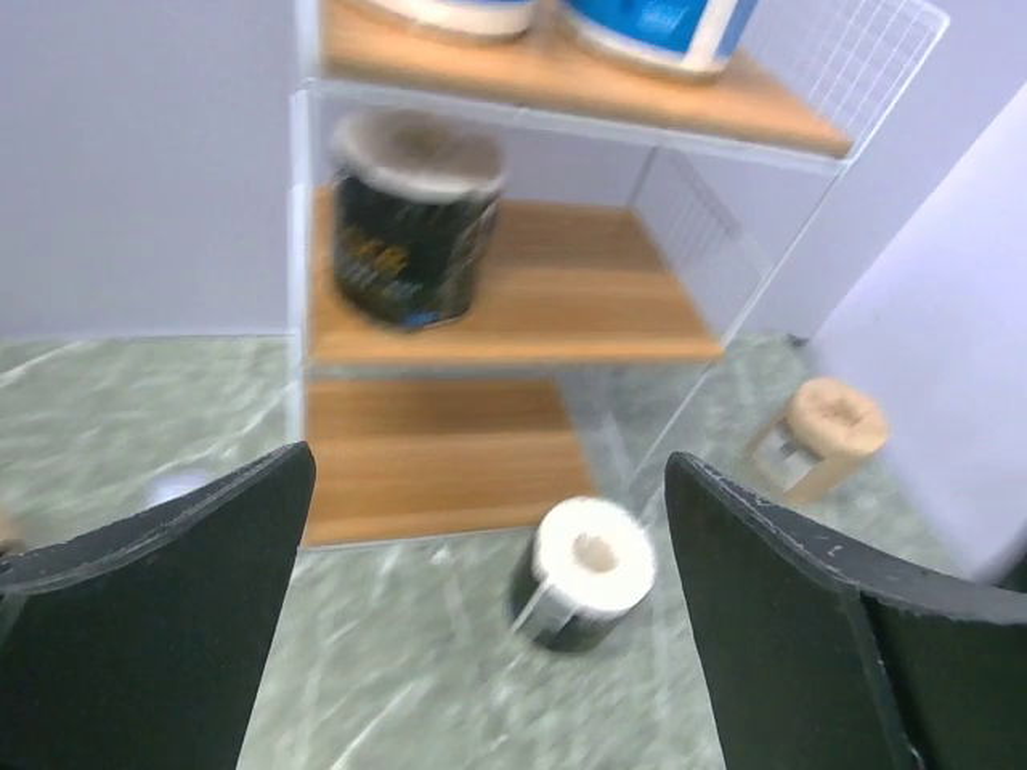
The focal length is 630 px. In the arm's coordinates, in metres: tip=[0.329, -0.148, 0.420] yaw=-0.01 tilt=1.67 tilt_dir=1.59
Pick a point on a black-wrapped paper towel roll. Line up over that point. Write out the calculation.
Black-wrapped paper towel roll: pixel (586, 568)
Going straight down, the gripper lands: below the picture
Gap right in the picture: about 0.145 m
Gap up in the picture: about 0.155 m
Picture right, in the arm's axes = (cos(yaw), sin(yaw)) = (cos(-0.01), sin(-0.01)) = (1.000, -0.010)
Picture up, in the arm's axes = (-sin(yaw), cos(yaw)) = (0.010, 1.000)
Move = gap right * picture right + gap up * picture up = 0.145 * (1.000, -0.010) + 0.155 * (0.010, 1.000) = (0.147, 0.154) m
Target = tip + move = (0.329, -0.148) + (0.147, 0.154) = (0.476, 0.006) m
Length of the move = sqrt(0.147^2 + 0.154^2) = 0.213 m
Lined up before moving (within 0.02 m)? 0.213 >= 0.02, so no
